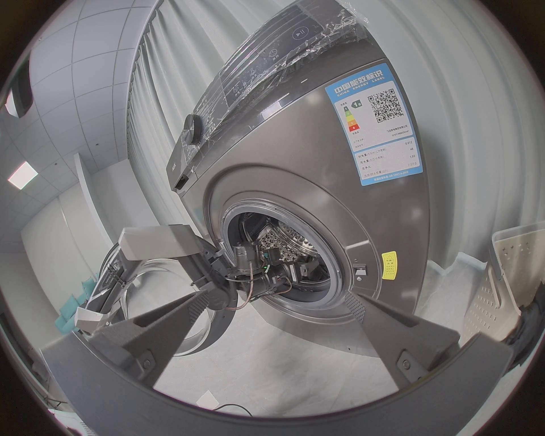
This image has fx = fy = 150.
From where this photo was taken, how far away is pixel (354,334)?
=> Around 29.7 centimetres.
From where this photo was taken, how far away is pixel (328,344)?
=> Around 41.9 centimetres.
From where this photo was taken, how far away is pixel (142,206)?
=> Around 288.4 centimetres.
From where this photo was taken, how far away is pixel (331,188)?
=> Around 16.9 centimetres.
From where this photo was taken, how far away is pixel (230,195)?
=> Around 29.8 centimetres.
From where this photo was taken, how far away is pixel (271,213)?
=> Around 25.0 centimetres.
